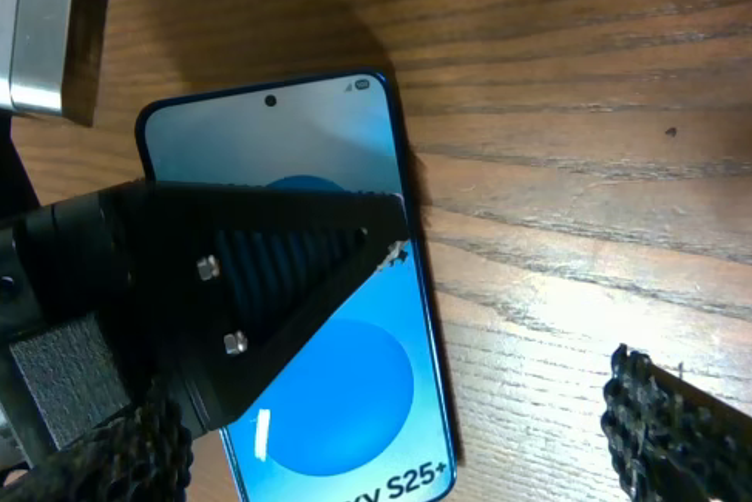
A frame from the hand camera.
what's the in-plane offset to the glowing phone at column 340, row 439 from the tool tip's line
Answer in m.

Left by 0.013 meters, down by 0.066 meters

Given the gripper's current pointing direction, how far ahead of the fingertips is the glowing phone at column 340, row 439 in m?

About 0.057 meters

